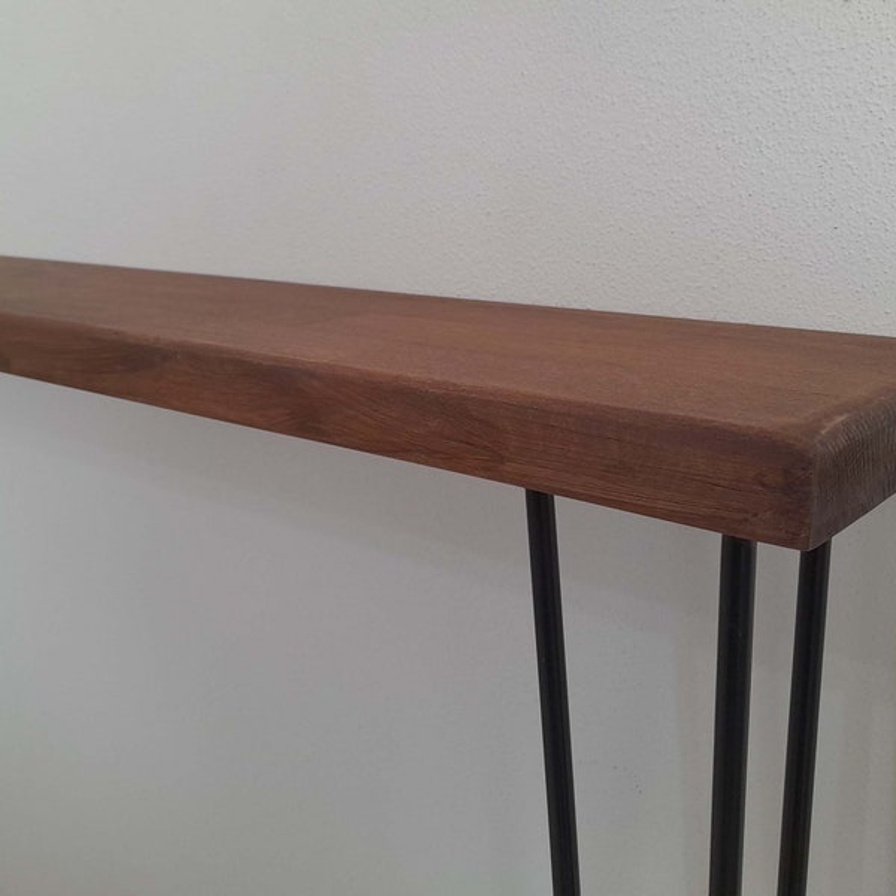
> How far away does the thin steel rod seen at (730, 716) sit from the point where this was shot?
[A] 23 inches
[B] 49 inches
A
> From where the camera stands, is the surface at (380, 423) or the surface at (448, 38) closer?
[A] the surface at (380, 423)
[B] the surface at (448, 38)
A
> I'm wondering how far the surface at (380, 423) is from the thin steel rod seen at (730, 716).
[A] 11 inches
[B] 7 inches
B
